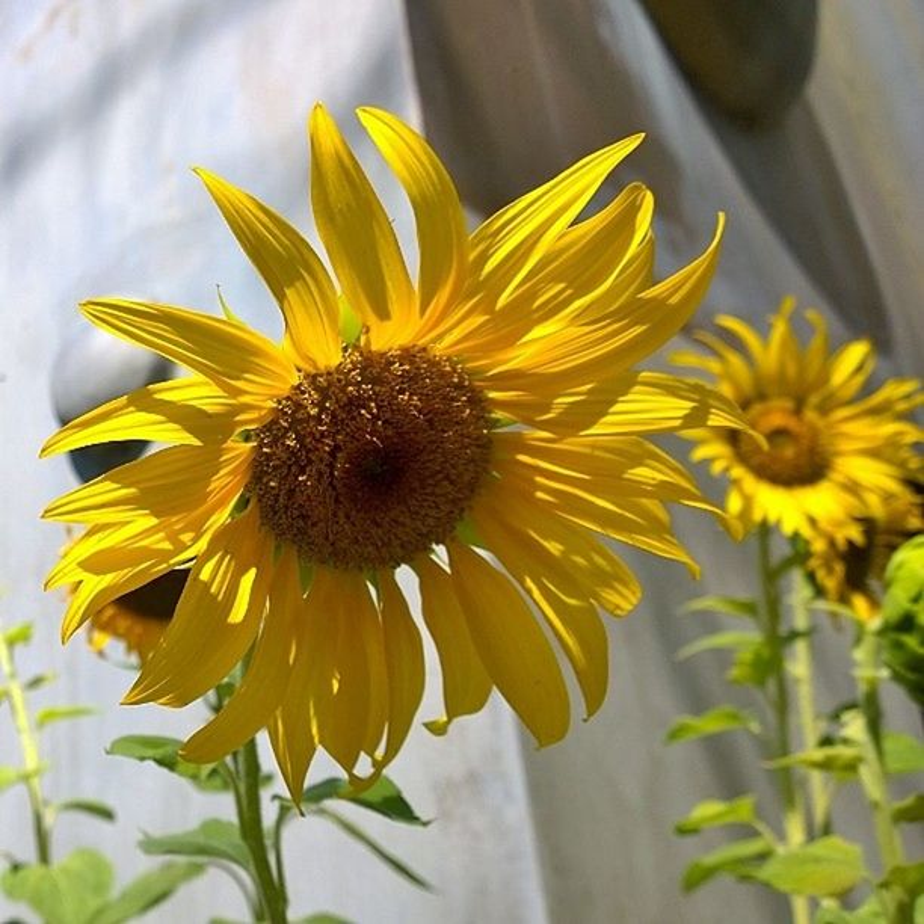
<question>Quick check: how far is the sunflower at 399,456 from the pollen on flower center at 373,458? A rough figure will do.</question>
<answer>About 1 centimeter.</answer>
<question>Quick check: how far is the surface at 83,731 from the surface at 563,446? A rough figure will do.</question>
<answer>About 55 centimeters.</answer>
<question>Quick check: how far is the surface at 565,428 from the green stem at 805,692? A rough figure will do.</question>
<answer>About 36 centimeters.</answer>
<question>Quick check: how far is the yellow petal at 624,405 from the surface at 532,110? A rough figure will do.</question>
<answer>About 48 centimeters.</answer>
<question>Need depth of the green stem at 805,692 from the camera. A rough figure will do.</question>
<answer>About 82 centimeters.</answer>
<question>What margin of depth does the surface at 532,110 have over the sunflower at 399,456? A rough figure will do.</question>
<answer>About 42 centimeters.</answer>
